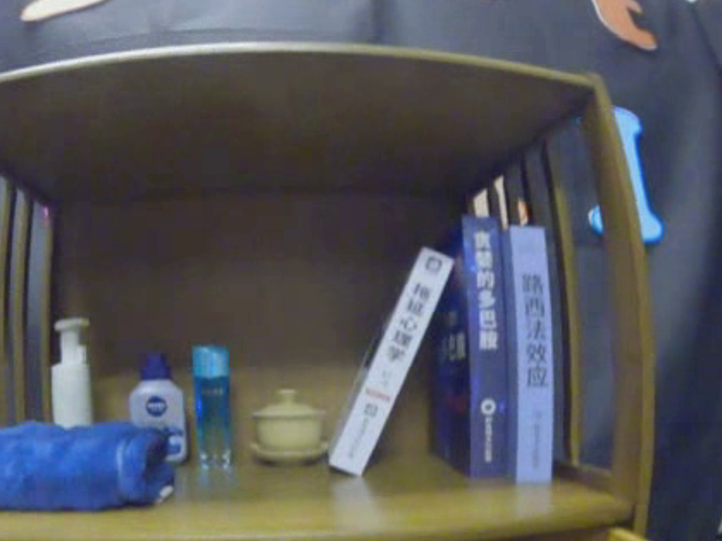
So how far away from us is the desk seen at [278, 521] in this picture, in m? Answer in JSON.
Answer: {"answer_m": 0.331}
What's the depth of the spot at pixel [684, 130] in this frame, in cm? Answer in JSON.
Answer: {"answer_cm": 97.4}
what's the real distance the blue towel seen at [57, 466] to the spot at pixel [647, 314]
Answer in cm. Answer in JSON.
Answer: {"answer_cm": 44.6}
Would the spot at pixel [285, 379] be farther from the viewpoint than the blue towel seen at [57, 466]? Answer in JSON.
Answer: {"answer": true}
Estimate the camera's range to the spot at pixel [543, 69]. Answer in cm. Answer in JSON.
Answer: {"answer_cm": 43.3}
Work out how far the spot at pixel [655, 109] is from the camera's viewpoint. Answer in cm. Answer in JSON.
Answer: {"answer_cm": 97.7}
